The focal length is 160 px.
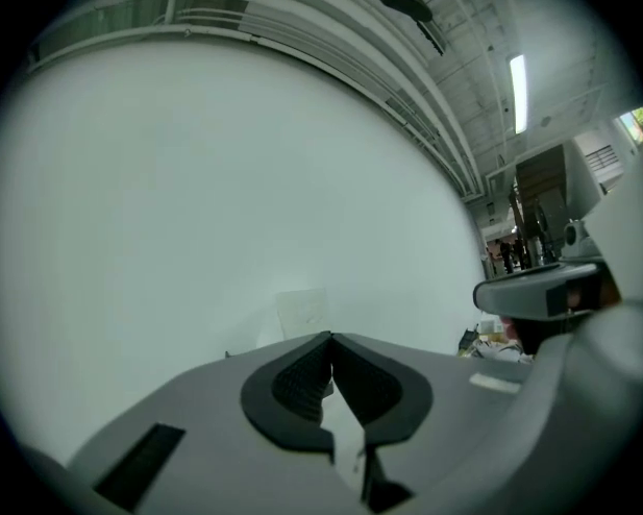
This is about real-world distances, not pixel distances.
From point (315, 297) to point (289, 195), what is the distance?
0.25 m

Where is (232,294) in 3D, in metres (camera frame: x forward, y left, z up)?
(0.254, 0.157, -0.066)

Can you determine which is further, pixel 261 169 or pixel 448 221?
pixel 448 221

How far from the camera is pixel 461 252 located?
1.15m

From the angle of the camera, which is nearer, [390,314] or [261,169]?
[261,169]

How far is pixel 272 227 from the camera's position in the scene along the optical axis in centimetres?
32.1

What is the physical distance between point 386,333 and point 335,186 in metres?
0.47

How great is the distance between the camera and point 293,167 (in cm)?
38.7

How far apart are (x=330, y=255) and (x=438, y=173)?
2072 millimetres

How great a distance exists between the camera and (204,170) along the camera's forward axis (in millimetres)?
266

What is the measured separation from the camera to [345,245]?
0.41 m

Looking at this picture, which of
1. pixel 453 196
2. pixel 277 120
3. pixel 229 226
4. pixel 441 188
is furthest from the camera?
pixel 453 196

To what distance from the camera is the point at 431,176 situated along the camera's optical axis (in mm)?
1236

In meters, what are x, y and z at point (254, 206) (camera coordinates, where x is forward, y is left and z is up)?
(0.310, 0.141, 0.107)

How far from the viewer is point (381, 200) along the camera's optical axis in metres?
0.57

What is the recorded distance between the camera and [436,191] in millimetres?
1150

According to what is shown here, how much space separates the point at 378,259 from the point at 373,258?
2.5 cm

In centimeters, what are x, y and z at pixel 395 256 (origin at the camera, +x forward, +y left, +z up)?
(52.6, -26.3, 0.2)

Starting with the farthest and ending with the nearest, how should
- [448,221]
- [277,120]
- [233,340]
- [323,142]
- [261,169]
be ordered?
[448,221], [323,142], [277,120], [261,169], [233,340]

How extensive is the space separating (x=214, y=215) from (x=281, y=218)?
5.49 inches

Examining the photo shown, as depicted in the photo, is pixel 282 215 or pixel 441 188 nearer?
pixel 282 215

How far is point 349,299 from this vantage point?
381mm

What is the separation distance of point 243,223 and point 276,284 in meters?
0.14
